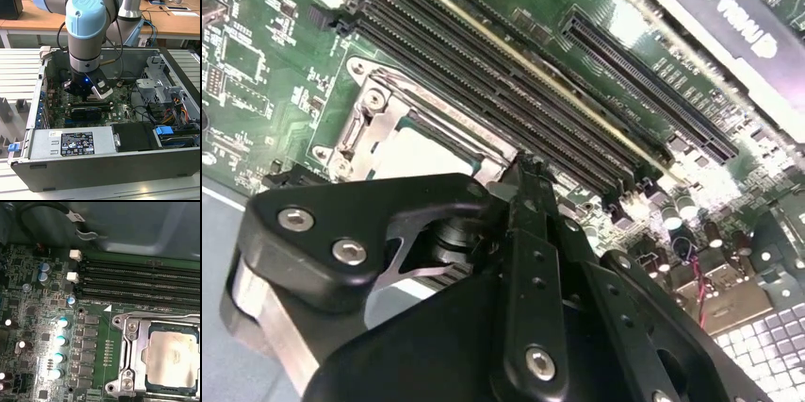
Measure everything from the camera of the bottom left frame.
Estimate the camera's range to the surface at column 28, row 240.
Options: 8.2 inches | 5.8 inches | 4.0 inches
8.2 inches
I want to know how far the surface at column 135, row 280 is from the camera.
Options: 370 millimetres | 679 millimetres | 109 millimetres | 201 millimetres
201 millimetres
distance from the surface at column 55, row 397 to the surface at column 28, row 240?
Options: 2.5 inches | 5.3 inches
5.3 inches
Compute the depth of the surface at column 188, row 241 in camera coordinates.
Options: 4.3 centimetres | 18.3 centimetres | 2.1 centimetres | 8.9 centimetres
18.3 centimetres
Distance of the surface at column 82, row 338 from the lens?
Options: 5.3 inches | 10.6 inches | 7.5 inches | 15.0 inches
7.5 inches
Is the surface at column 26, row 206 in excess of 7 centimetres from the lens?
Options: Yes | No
Yes
